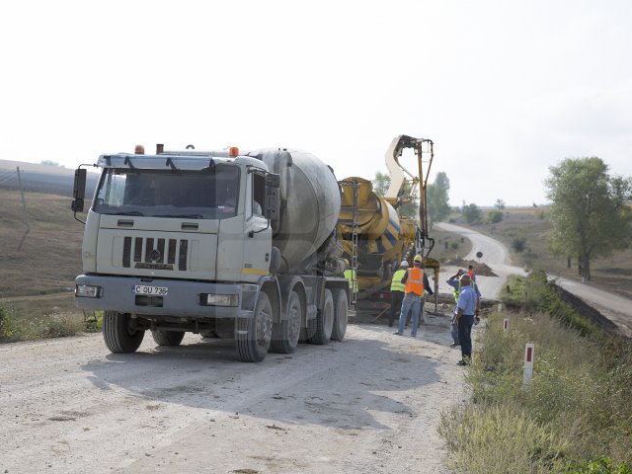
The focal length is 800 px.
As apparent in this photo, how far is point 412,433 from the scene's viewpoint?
8.16 meters

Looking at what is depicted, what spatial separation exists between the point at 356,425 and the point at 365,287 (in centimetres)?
1306

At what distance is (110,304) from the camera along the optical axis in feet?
36.0

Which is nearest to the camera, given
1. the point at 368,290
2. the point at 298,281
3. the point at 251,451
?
the point at 251,451

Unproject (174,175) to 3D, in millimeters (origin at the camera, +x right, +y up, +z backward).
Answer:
(-2002, 872, -11263)

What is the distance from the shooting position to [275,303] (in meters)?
12.8

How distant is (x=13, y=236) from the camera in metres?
41.9

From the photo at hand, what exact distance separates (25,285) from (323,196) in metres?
21.7

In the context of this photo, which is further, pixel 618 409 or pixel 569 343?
pixel 569 343

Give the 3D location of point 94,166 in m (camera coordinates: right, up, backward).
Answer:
(-3.17, 1.01, -11.41)

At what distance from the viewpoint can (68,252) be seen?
4146cm

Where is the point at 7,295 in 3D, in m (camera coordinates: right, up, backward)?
(-11.60, -2.21, -29.99)

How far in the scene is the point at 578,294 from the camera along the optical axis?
49556mm

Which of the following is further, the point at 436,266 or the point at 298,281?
the point at 436,266

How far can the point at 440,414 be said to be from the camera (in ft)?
27.6

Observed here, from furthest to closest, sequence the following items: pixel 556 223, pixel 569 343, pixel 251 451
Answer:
pixel 556 223 → pixel 569 343 → pixel 251 451

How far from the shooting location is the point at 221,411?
8.31m

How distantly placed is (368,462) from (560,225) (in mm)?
65824

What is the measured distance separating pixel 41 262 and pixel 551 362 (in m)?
30.4

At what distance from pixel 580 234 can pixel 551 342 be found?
53355 mm

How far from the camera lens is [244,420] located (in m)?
7.96

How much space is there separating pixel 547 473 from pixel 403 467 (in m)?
1.20

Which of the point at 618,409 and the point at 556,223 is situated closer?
the point at 618,409
